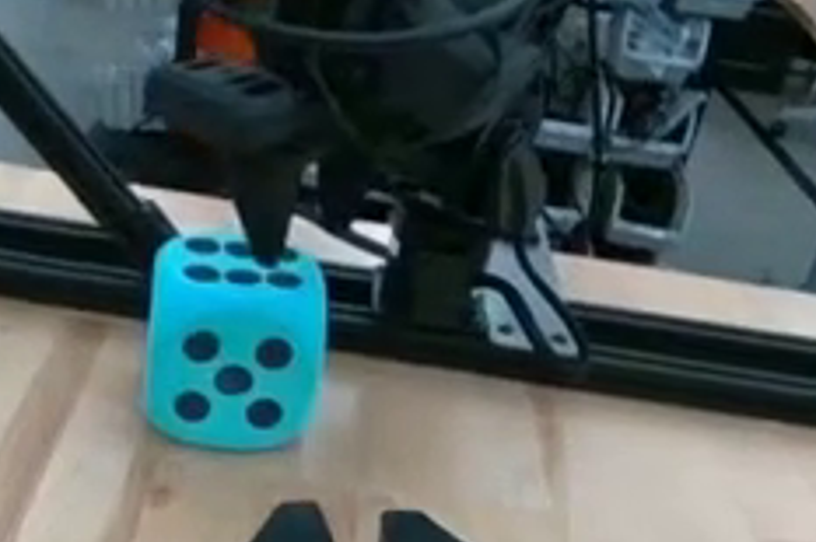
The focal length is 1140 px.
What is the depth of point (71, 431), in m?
0.535
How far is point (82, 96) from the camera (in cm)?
314.3
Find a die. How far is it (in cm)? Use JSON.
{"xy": [236, 351], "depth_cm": 51.1}
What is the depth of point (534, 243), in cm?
72.7
